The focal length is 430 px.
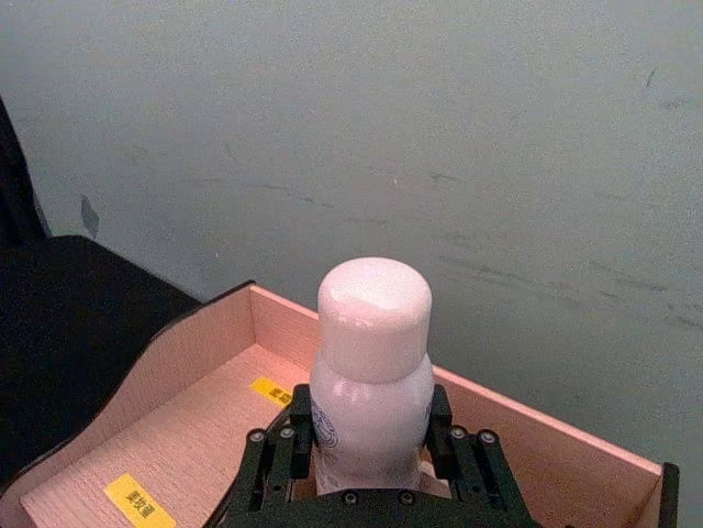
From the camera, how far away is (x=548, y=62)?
0.748ft

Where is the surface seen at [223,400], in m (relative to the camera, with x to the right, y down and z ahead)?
(-0.086, 0.094, 0.297)

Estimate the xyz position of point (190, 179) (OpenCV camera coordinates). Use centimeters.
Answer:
(-17.8, -9.4, 48.5)

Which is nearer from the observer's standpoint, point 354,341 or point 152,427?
point 354,341

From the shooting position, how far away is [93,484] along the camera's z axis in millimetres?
239

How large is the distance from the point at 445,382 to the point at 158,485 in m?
0.170

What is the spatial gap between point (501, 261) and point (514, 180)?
55mm

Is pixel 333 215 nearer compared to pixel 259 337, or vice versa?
pixel 259 337

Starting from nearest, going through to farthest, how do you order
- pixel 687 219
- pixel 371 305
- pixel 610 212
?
pixel 371 305 < pixel 687 219 < pixel 610 212

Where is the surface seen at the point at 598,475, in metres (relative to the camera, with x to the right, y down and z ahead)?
(0.119, 0.101, 0.205)

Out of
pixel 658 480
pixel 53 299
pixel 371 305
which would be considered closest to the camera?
pixel 371 305

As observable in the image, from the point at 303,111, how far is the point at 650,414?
1.053ft

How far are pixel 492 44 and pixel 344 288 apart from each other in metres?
0.194

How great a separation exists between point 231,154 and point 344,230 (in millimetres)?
147

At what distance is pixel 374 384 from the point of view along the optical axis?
12.8 cm

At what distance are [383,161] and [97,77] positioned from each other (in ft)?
1.383

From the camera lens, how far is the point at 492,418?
0.758 feet

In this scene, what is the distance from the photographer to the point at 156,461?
0.829ft

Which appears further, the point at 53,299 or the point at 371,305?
the point at 53,299

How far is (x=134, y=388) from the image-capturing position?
27.0 centimetres

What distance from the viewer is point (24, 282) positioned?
612mm

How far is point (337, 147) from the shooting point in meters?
0.339

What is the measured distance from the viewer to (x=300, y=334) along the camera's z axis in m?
0.311
